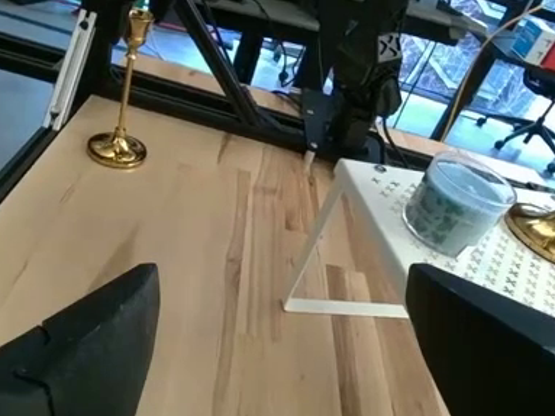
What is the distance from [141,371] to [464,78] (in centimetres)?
270.2

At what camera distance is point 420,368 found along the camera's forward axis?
422mm

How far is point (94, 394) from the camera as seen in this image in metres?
0.069

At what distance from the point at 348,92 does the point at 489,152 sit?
3.038 metres

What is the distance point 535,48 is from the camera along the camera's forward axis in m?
2.114

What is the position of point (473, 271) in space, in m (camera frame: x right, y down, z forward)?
(0.114, 0.037, 0.282)

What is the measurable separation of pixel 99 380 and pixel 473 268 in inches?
10.12

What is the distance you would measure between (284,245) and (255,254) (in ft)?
0.128

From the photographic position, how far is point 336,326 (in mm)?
429

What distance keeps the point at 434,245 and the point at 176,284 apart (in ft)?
0.728

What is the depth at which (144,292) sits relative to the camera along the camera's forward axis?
9.0 centimetres

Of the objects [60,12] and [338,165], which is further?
[60,12]

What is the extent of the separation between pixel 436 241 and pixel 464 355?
0.675 feet

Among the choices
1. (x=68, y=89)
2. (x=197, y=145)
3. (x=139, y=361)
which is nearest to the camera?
(x=139, y=361)

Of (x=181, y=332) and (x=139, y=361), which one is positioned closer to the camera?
(x=139, y=361)

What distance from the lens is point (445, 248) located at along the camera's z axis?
0.930ft

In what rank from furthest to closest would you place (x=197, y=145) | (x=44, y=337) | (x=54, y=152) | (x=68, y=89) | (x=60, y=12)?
(x=60, y=12) → (x=197, y=145) → (x=68, y=89) → (x=54, y=152) → (x=44, y=337)

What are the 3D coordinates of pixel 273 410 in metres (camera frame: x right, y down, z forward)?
(-0.004, 0.147, 0.342)

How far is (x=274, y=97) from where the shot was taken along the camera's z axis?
790 mm

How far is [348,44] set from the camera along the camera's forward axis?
0.605 metres

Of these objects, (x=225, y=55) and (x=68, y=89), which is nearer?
(x=68, y=89)

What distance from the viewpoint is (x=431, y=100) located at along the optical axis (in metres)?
3.612

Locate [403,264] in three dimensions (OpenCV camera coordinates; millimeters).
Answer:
(69, 31, 265)
